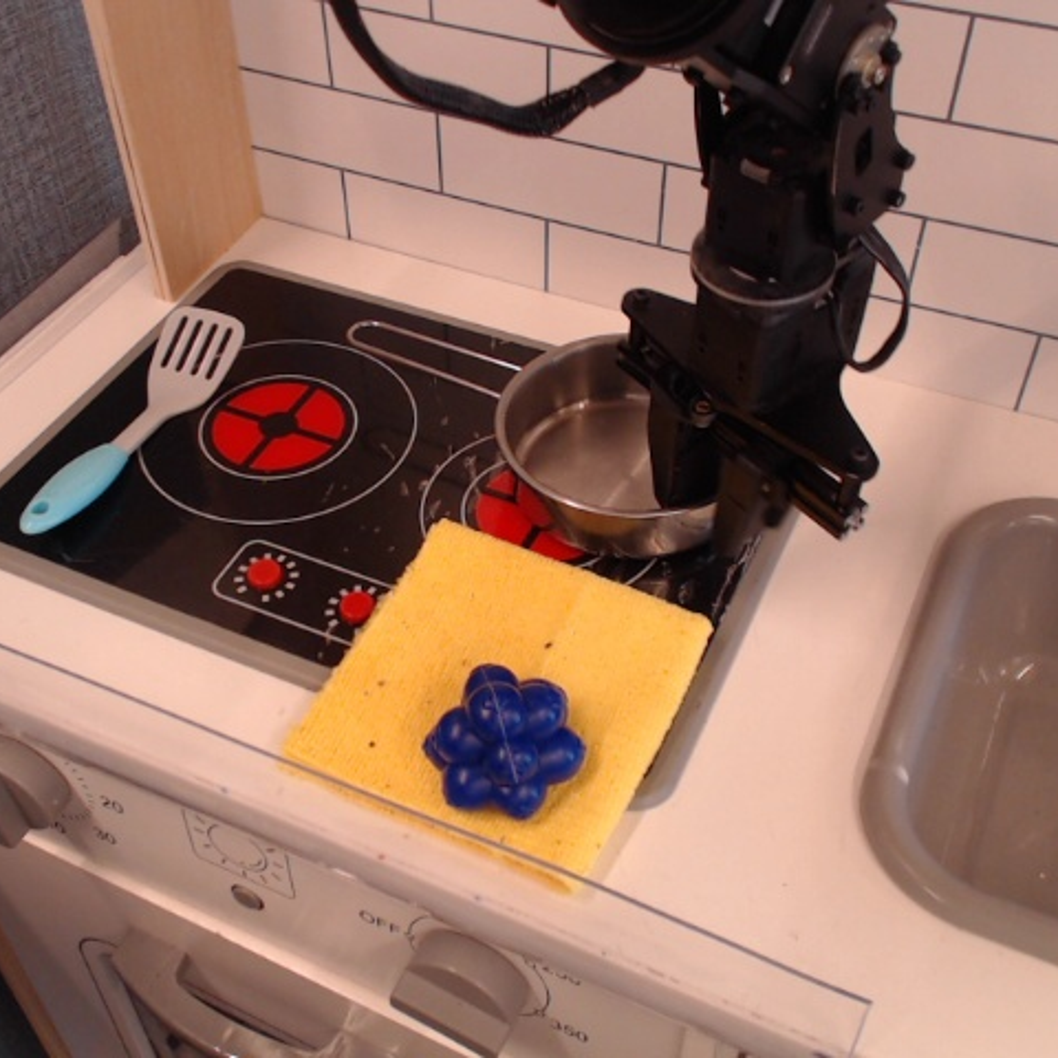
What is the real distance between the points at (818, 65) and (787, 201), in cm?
4.4
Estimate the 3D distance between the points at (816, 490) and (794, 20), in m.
0.148
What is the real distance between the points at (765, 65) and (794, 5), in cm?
1.4
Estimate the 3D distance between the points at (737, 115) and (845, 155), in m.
0.046
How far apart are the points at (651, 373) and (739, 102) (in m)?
0.104
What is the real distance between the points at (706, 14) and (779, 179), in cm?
9.1
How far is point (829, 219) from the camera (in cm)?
34.7
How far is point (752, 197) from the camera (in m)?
0.351
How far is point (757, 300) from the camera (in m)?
0.363
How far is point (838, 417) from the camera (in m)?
0.396
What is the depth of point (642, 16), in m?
0.261
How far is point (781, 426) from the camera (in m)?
0.393
